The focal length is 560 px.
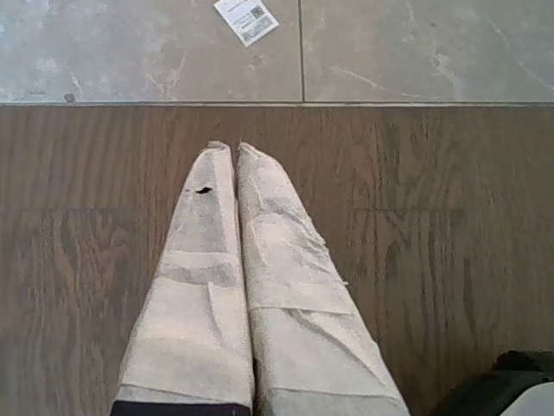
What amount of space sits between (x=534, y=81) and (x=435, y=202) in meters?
0.21

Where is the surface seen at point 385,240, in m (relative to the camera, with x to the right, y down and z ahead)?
(0.124, 0.038, 0.691)

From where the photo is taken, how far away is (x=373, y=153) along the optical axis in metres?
0.71

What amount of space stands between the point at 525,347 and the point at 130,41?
0.59 metres

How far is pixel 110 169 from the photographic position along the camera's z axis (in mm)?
653

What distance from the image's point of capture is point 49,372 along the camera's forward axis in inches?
23.37

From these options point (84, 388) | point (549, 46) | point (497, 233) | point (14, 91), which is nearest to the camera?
point (84, 388)

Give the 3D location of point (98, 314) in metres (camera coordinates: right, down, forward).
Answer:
(-0.203, 0.121, 0.615)

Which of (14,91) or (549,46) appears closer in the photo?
(14,91)

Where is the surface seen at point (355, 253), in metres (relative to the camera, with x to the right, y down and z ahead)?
(0.088, 0.053, 0.682)

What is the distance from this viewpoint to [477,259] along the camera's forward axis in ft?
2.30

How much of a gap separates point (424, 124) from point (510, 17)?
7.43 inches

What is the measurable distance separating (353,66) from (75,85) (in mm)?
350

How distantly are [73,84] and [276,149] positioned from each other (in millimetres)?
265

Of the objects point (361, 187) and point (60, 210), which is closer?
point (60, 210)

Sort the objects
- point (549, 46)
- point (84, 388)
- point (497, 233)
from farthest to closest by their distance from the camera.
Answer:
point (549, 46), point (497, 233), point (84, 388)

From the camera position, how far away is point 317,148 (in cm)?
70.0

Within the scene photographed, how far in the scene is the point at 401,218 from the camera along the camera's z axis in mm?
698

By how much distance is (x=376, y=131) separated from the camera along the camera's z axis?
28.13 inches

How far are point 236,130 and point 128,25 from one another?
19.8 centimetres

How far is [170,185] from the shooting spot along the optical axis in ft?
2.16

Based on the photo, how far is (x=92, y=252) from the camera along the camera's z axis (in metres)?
0.63
